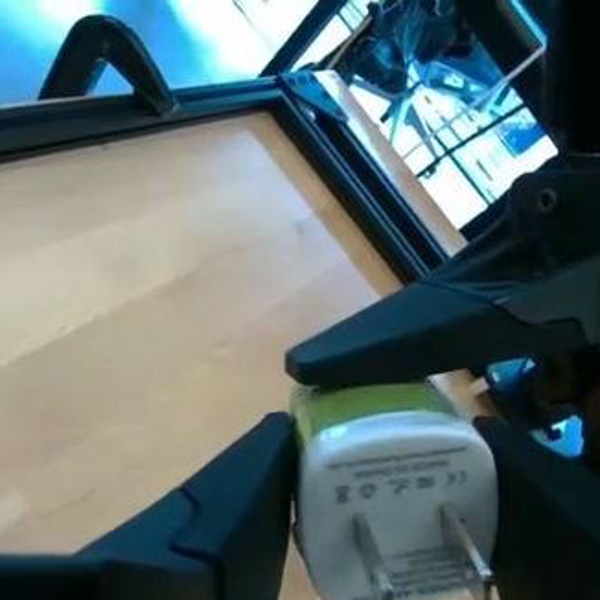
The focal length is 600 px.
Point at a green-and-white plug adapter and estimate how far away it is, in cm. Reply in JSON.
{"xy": [396, 488], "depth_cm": 8.7}
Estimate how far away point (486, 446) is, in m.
0.089
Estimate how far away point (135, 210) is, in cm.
36.6
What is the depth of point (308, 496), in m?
0.087
